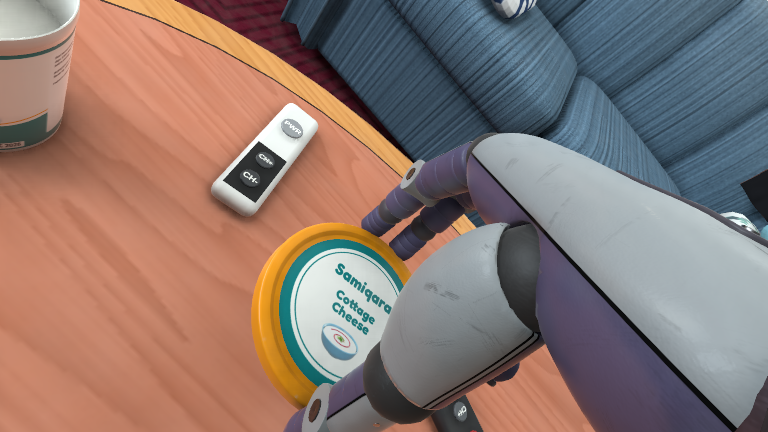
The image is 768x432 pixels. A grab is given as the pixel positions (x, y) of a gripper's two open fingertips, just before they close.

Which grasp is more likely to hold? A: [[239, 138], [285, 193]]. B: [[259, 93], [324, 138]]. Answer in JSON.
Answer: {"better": "A", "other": "off_balance"}

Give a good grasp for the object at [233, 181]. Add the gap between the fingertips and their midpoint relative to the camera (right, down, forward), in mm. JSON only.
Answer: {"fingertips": [[241, 136], [296, 177]], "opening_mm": 64, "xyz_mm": [-113, -58, 364]}

